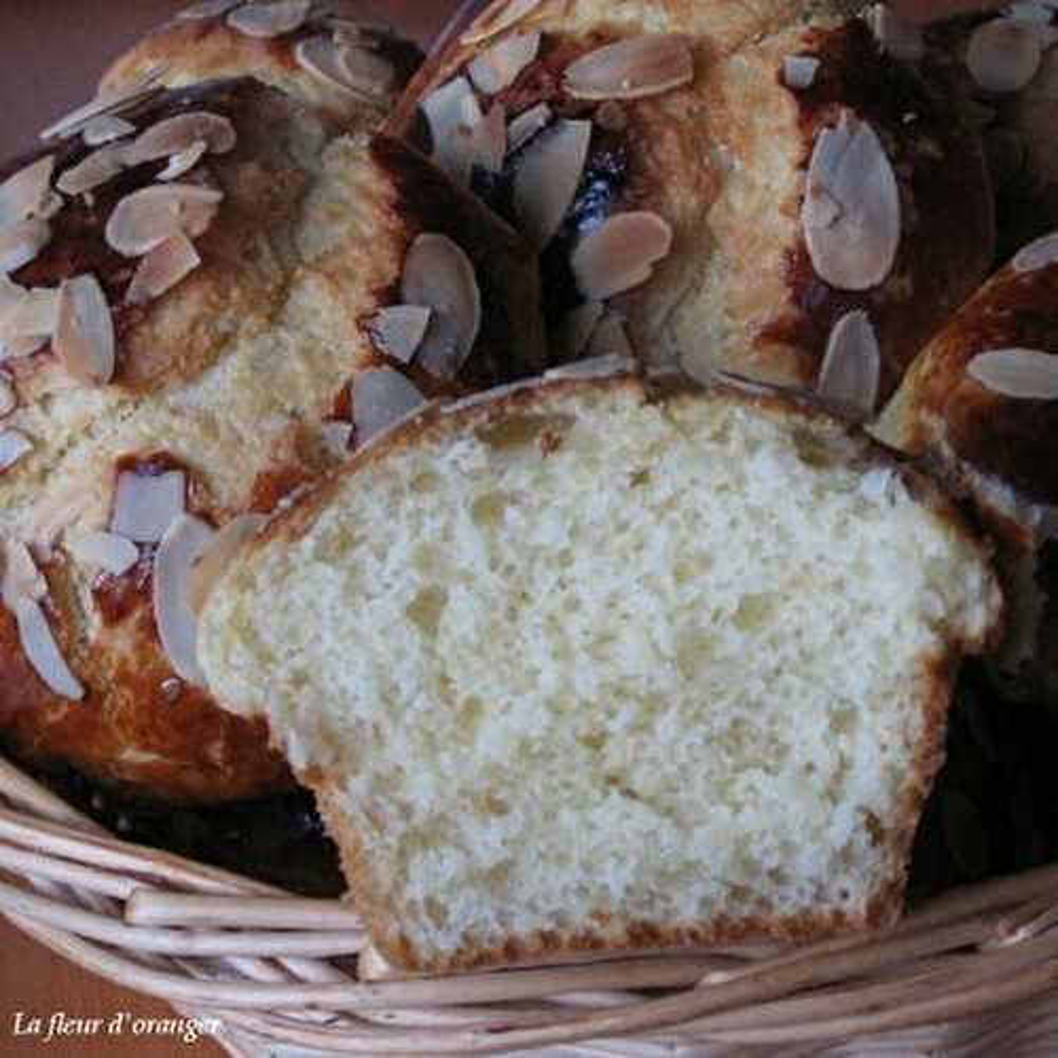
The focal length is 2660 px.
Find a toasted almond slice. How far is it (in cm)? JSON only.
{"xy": [851, 206], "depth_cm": 31.6}
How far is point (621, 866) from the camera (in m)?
0.276
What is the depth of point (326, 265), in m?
0.314
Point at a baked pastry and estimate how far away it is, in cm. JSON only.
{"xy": [612, 667], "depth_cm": 27.5}
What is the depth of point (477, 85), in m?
0.338
